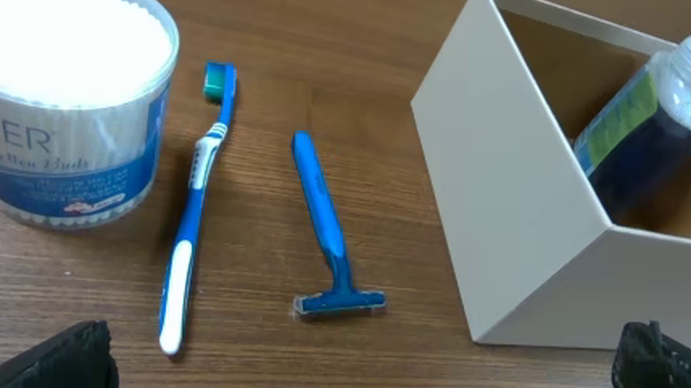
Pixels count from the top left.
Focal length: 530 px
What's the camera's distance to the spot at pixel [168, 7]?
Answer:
Roughly 35.6 cm
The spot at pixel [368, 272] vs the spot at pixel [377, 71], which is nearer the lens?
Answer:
The spot at pixel [368, 272]
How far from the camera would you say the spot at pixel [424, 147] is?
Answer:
Roughly 34.6 cm
